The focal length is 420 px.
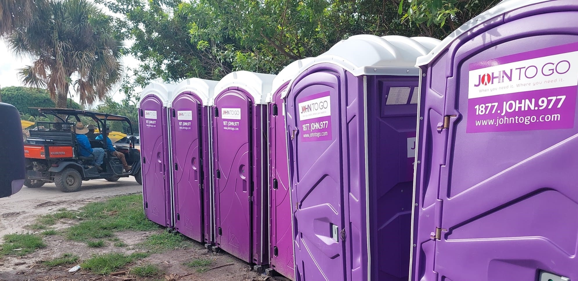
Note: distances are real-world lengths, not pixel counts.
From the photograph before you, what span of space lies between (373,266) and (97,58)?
50.4 feet

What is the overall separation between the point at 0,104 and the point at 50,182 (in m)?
9.16

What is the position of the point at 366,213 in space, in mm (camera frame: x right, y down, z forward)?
(516, 485, 2816)

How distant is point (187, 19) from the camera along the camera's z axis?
1131 centimetres

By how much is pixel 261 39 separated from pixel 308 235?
14.6ft

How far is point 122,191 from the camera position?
37.0ft

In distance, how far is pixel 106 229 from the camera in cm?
712

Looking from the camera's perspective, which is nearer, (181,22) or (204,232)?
(204,232)

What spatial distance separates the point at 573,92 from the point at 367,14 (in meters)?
5.79

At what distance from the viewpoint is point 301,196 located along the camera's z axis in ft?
11.9

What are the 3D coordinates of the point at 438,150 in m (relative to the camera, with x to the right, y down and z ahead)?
(0.82, 0.05, 2.31)

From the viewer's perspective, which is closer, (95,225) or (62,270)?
(62,270)

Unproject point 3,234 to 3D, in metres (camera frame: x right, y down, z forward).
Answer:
(-4.59, 1.51, 6.82)

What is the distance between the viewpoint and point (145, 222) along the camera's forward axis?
294 inches

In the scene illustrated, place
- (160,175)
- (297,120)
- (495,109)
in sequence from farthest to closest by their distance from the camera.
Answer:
(160,175) → (297,120) → (495,109)

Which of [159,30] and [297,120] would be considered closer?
[297,120]

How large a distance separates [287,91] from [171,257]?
10.5 ft

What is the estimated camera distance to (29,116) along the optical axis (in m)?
33.6

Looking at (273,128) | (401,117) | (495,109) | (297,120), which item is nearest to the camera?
(495,109)

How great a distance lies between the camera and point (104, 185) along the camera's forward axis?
12375 millimetres

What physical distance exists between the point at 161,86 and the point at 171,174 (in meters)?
1.41

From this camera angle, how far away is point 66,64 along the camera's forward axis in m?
15.1

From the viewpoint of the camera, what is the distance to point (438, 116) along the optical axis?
2.31 meters
